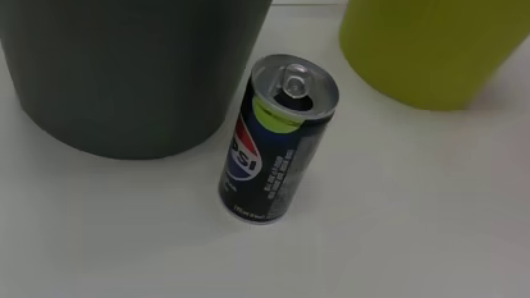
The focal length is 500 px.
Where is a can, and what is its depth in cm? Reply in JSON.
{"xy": [282, 117], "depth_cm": 27.2}
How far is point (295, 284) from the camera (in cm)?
32.7
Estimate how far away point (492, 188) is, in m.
0.443
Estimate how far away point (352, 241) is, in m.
0.362
